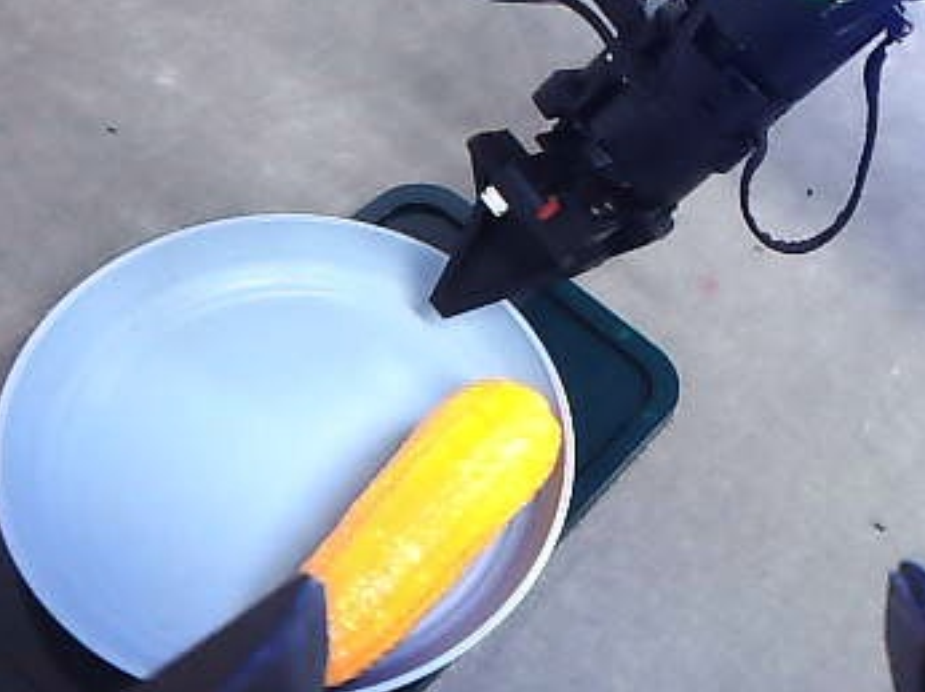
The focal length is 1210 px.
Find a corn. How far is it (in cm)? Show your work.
Position in the image: (487, 444)
Edge pixels: (372, 484), (466, 568)
Size in pixels = sqrt((466 - 372)^2 + (568 - 484)^2) = 126 px
Physical size: about 4.4 cm
Distance from the camera = focal length * physical size / size in pixels = 1210 * 4.4 / 126 = 42.3 cm
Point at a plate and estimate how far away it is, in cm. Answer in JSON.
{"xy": [207, 402], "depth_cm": 47.2}
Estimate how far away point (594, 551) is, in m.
0.476
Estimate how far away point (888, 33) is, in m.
0.388
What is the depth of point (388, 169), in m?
0.575
